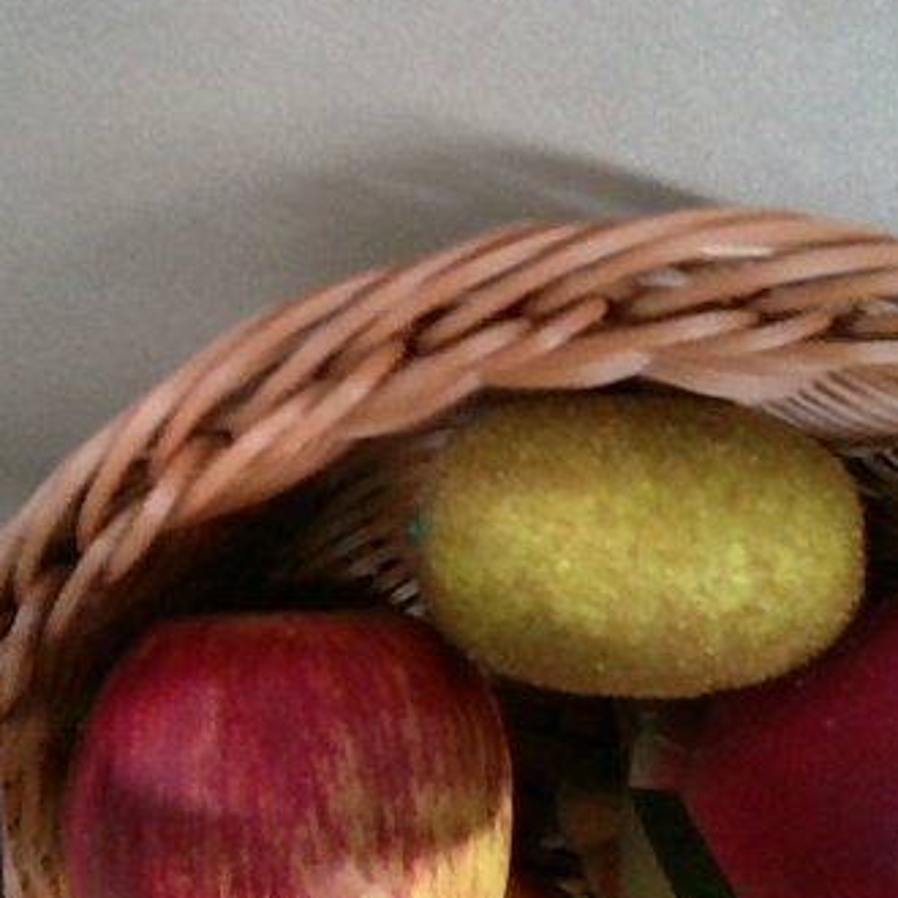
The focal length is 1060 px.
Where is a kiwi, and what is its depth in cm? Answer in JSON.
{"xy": [640, 540], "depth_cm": 14.0}
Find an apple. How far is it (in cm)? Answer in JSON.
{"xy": [292, 815], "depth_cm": 14.1}
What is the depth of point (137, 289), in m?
0.193
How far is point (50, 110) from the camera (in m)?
0.182
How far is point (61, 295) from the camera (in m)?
0.193
